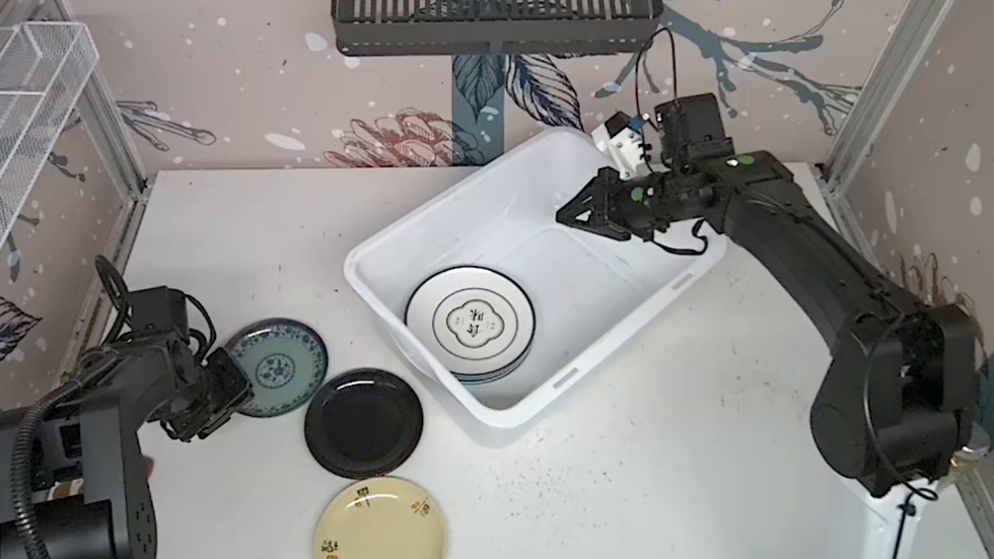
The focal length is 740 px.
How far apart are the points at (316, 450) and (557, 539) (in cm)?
30.7
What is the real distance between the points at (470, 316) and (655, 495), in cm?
32.8
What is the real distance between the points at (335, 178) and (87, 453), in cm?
81.4
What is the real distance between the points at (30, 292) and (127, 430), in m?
0.608
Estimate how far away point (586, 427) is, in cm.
94.6
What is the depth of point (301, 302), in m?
1.081
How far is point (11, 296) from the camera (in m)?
0.959
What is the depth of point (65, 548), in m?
0.522
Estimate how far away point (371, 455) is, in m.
0.907
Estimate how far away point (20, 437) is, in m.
0.486
